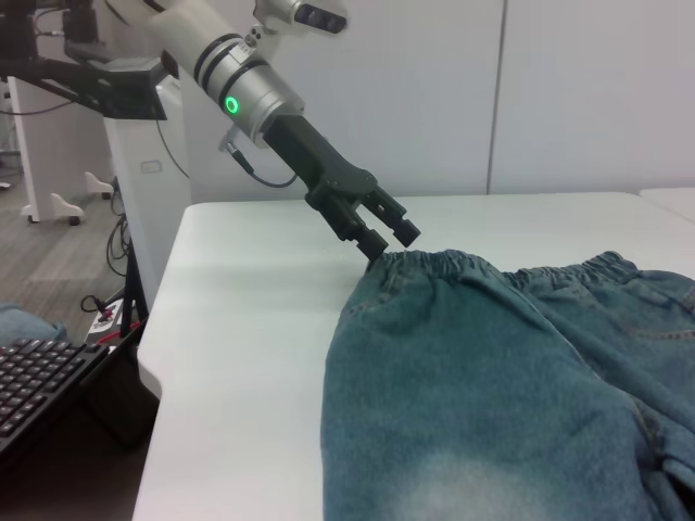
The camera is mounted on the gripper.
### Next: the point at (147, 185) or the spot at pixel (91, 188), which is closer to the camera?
The point at (147, 185) is closer to the camera.

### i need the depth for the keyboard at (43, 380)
I'd say 77.8 centimeters.

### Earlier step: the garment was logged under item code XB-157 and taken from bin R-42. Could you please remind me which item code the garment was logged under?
The garment was logged under item code XB-157.

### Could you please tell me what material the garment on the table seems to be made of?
Denim fabric

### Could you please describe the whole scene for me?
A robot arm with a dark two-fingered gripper reaches down to the gathered edge of a garment lying on a tabletop. Pale panels stand behind the table, and part of a keyboard is visible at the left. Some cables and a stretch of floor can be seen in the background on the left.

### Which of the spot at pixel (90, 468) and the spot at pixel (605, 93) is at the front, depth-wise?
The closer one is the spot at pixel (90, 468).

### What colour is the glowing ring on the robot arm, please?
Green

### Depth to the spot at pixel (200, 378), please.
The depth is 44.5 centimeters.

